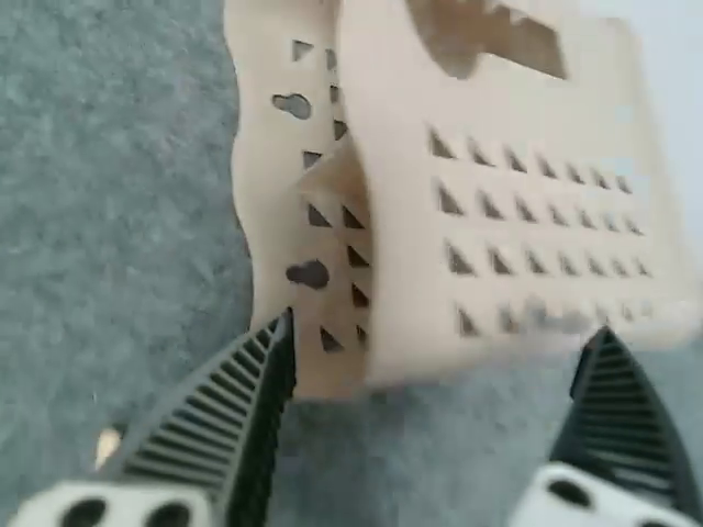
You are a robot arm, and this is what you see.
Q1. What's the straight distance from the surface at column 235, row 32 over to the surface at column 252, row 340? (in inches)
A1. 5.1

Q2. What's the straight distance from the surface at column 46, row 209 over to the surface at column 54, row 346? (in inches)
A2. 1.6

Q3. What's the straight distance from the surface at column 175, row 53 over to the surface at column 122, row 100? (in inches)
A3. 1.0

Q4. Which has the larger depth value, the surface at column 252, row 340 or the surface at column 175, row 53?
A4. surface at column 175, row 53

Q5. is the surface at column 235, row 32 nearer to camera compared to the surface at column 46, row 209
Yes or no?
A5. No.

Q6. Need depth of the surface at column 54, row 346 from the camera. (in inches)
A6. 5.7

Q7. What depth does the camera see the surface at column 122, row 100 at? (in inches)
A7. 6.5

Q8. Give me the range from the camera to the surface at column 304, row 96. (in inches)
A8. 7.9

